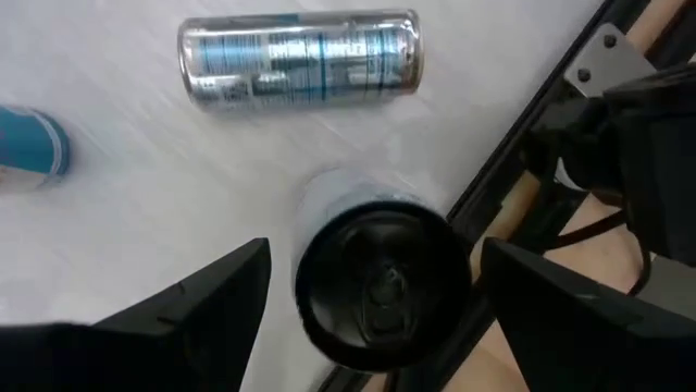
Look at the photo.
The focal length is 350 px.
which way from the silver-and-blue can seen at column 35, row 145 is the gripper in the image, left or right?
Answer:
Right
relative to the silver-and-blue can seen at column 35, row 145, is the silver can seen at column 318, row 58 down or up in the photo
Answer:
Up
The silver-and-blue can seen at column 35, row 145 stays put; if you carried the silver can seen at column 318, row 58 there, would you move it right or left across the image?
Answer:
Left
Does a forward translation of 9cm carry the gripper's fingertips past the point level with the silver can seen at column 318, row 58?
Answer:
Nope
